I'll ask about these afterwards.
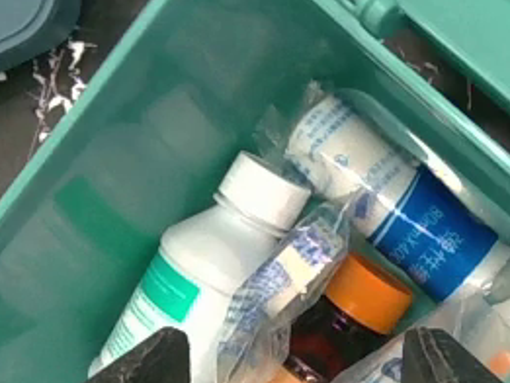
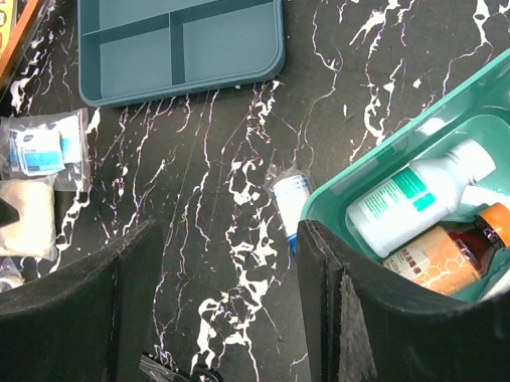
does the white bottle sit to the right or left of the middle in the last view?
right

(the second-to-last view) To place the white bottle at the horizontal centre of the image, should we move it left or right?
left

